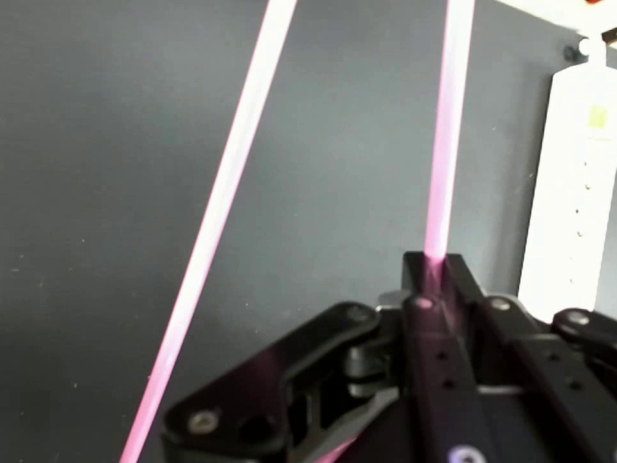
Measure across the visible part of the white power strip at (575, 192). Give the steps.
True span ≈ 6.4 cm
Edges: (535, 186), (610, 198)
Span in pixels = √((610 - 535)² + (198 - 186)²) = 76 px
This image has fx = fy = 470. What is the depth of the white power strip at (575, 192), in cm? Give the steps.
Depth = focal length × true span / span in pixels = 470 × 6.4 / 76 = 39.6 cm
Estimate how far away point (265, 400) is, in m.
0.09
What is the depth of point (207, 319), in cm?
34.1
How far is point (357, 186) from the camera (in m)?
0.37
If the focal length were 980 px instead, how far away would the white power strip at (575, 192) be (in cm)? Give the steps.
Depth = focal length × true span / span in pixels = 980 × 6.4 / 76 = 82.5 cm
